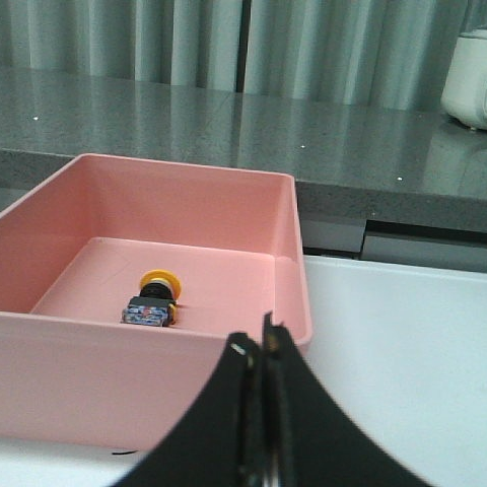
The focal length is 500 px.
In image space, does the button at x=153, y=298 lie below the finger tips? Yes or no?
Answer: no
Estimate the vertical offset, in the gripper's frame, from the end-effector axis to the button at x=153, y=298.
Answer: down: 13.6 centimeters
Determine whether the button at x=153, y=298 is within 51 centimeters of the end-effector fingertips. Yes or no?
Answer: yes
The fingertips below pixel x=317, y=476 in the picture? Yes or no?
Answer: no
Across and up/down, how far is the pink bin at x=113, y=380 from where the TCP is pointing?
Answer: left: 8.6 centimeters, then down: 11.8 centimeters
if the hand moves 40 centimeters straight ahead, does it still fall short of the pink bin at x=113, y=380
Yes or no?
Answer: no
